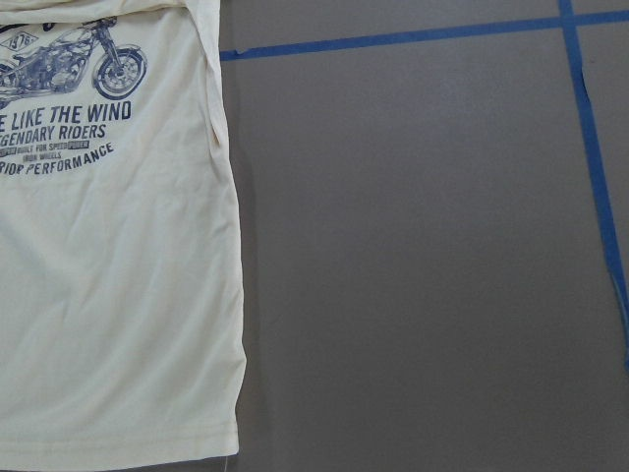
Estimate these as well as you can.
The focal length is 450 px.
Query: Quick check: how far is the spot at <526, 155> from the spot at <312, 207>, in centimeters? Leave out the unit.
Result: 15.8
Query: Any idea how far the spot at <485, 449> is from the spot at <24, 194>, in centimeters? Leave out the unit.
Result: 38.5
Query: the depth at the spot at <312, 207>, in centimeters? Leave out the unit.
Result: 33.8
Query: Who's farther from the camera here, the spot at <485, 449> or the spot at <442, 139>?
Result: spot at <442, 139>
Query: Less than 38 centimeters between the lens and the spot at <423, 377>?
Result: yes
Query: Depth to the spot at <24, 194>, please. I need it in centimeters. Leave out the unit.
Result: 36.4
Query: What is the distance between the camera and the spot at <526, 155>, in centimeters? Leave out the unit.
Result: 32.6
